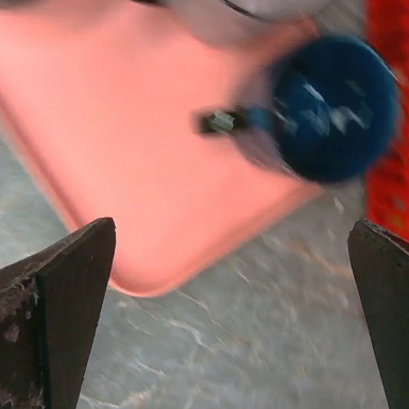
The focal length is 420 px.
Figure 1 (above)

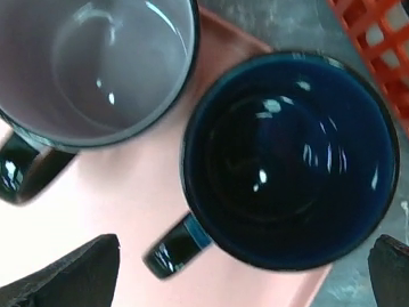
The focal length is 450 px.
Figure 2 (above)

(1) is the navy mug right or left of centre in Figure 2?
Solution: Right
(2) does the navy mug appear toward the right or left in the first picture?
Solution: Right
